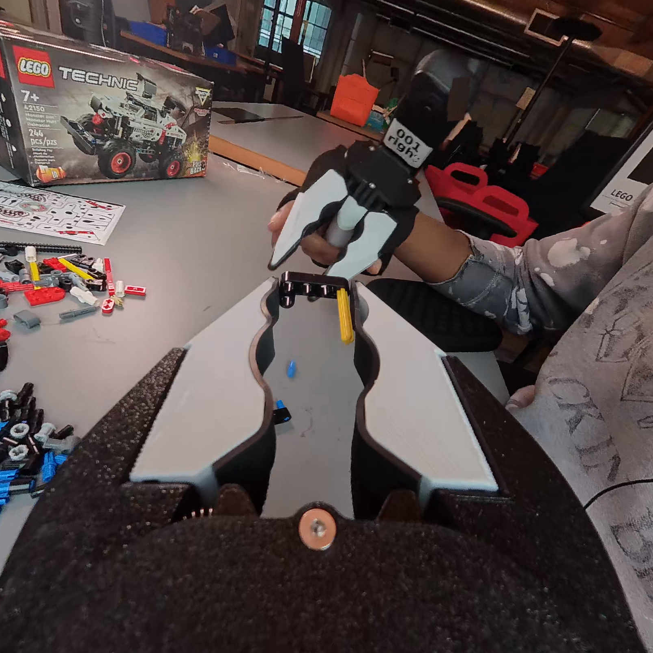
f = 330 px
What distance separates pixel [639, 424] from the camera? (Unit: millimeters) Roughly 226 millimeters from the viewpoint.
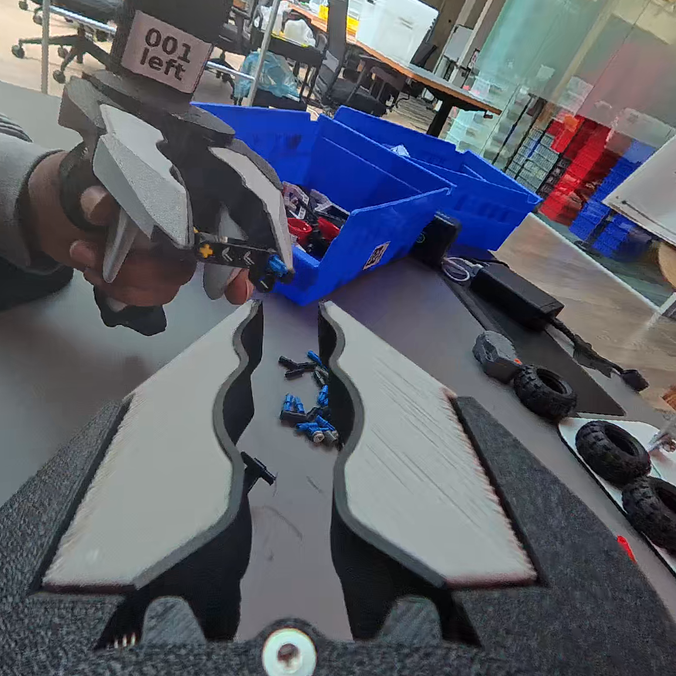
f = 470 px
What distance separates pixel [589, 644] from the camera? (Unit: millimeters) Roughly 59 millimeters from the viewpoint.
